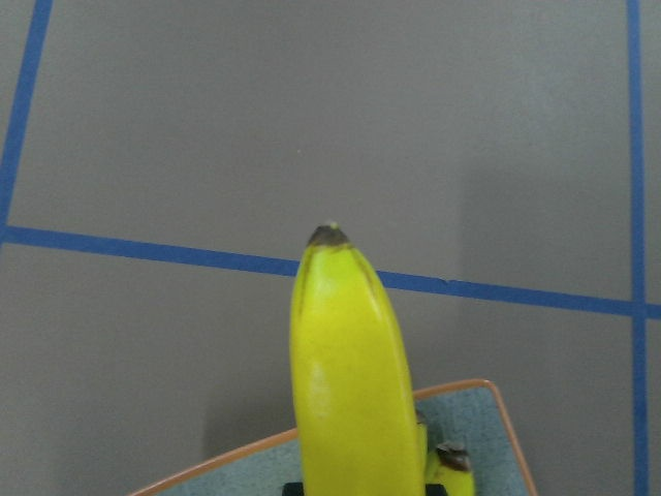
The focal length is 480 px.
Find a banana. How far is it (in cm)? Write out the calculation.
Position in the image: (354, 410)
Edges: (291, 370), (405, 356)
Apparent size = √((405 - 291)² + (370 - 356)²) = 115 px
Physical size ≈ 3.5 cm
Distance = focal length × physical size / apparent size = 480 × 3.5 / 115 = 14.6 cm
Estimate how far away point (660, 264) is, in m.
0.307
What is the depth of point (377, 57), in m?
0.307
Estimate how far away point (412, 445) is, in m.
0.140
